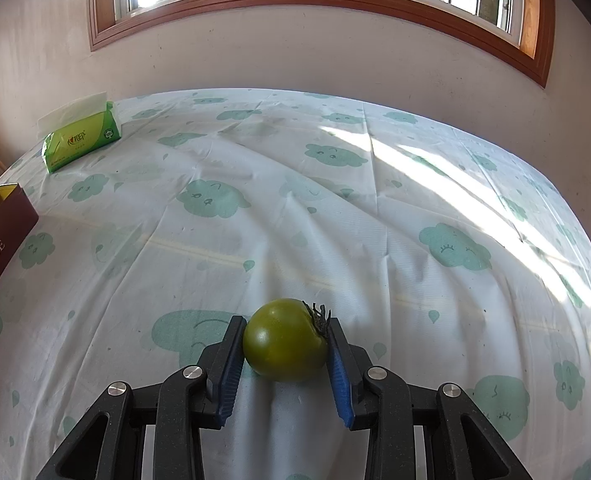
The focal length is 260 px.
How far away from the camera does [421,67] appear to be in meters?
0.500

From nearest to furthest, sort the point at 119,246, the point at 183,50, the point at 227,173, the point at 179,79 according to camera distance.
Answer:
the point at 119,246 → the point at 227,173 → the point at 183,50 → the point at 179,79

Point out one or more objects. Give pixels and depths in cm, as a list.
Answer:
- green tomato (284,340): 9.0 cm

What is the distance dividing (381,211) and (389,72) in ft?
1.876

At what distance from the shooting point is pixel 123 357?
104 millimetres

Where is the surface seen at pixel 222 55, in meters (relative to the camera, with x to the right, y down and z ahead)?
(-0.204, -0.547, 0.586)

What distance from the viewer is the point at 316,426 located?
91 millimetres

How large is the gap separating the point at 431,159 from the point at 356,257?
0.213 m

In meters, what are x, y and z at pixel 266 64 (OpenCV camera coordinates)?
(-0.073, -0.494, 0.594)

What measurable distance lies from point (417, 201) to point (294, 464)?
216 millimetres

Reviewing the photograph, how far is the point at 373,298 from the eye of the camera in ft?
0.458

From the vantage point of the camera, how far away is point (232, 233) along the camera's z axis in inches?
6.72

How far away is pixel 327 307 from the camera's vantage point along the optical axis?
0.135m

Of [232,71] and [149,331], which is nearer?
[149,331]

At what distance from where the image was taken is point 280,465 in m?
0.077

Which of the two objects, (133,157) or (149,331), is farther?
(133,157)

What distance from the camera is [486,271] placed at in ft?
0.511

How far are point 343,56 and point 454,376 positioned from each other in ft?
2.319
